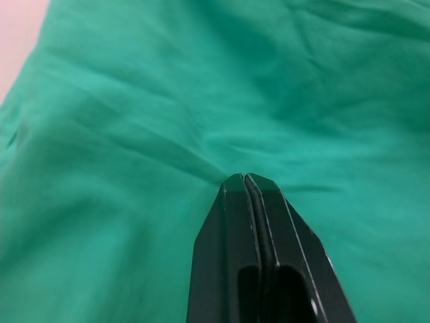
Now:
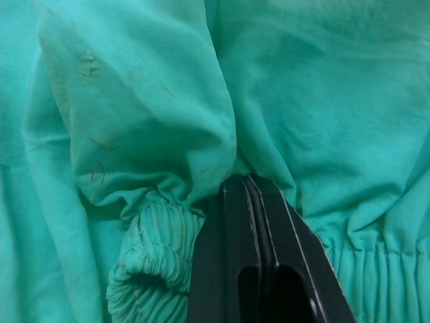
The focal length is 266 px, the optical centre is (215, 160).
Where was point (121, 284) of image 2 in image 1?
out of view
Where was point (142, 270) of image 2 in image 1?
out of view
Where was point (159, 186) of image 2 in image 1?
out of view
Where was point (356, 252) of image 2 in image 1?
out of view
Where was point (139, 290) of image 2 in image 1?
out of view
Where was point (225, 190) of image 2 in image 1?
on the gripper
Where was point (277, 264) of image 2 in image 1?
on the gripper
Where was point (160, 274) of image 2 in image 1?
out of view
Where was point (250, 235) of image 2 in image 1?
on the gripper
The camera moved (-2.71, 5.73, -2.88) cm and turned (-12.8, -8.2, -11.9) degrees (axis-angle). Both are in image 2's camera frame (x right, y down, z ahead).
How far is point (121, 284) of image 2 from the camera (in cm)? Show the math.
In image 1: out of view, so can't triangulate
Depth by eye ≈ 7.2 cm
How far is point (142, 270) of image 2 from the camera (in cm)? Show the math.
In image 1: out of view, so can't triangulate
Depth by eye ≈ 6.9 cm
